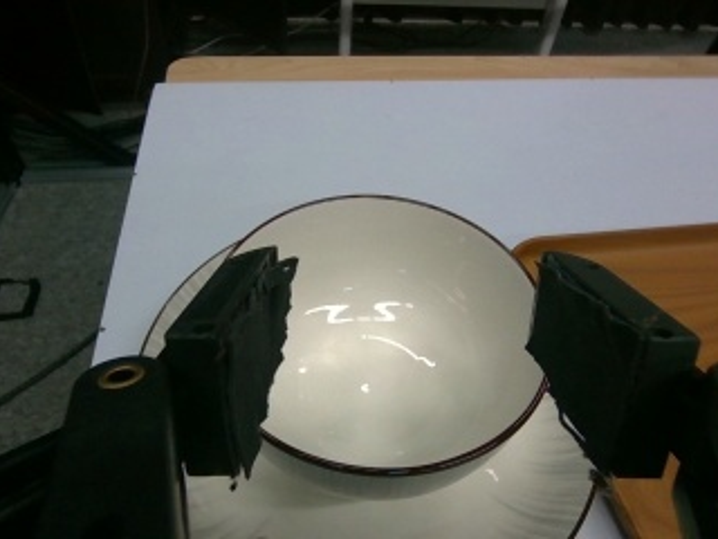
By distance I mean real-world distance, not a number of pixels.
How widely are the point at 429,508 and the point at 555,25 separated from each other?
1.849 m

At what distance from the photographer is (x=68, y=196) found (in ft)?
4.034

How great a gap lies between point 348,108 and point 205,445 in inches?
13.55

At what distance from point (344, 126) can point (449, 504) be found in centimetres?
27.0

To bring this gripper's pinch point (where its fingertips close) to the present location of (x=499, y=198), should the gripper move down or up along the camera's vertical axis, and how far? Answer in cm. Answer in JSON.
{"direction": "up", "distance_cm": 5.3}

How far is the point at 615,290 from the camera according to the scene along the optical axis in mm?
83

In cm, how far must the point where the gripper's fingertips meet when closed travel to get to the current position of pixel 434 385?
11.2

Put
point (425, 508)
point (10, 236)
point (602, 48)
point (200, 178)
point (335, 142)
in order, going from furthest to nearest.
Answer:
point (602, 48)
point (10, 236)
point (335, 142)
point (200, 178)
point (425, 508)

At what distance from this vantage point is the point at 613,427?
0.075 meters

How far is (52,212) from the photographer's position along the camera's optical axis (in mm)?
1187

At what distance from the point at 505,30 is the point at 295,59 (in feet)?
6.148

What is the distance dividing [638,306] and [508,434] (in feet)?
0.222

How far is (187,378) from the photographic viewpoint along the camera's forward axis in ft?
0.233

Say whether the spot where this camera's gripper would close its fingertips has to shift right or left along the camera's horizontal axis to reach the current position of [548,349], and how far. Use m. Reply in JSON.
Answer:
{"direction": "right", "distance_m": 0.026}

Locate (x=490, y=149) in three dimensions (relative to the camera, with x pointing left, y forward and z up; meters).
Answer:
(-0.097, 0.359, 0.089)

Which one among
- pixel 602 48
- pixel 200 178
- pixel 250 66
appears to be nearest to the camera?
pixel 200 178

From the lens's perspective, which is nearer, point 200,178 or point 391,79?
point 200,178

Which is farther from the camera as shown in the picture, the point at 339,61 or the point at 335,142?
the point at 339,61

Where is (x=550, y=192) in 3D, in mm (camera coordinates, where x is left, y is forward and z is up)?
(-131, 329, 53)

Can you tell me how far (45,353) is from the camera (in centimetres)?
92.1

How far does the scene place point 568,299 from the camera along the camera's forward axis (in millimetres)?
88

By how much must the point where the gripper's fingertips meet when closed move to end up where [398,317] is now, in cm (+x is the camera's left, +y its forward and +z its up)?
(-0.8, 12.2, -1.7)

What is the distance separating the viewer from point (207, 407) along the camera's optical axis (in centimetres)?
7.2

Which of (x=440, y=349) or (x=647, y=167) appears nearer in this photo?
(x=440, y=349)

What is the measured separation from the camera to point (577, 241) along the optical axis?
0.923 feet

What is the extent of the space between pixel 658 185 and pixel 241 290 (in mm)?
359

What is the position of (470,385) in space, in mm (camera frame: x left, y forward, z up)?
(-48, 209, -50)
